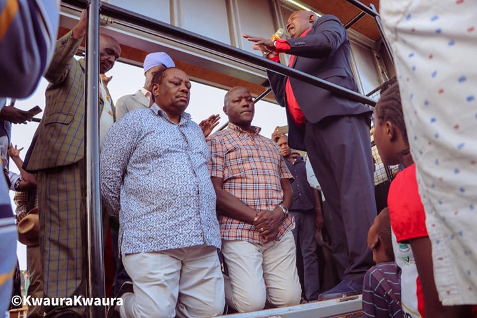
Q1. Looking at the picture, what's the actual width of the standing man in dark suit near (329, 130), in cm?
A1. 46.9 cm.

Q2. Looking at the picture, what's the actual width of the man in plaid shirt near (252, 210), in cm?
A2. 42.6 cm.

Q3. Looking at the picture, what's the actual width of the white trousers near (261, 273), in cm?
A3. 40.5 cm.

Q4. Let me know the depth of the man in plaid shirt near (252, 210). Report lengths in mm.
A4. 2991 mm.

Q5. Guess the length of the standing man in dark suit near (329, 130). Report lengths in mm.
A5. 1631 mm.

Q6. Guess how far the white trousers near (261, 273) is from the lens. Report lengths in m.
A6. 2.903 m.

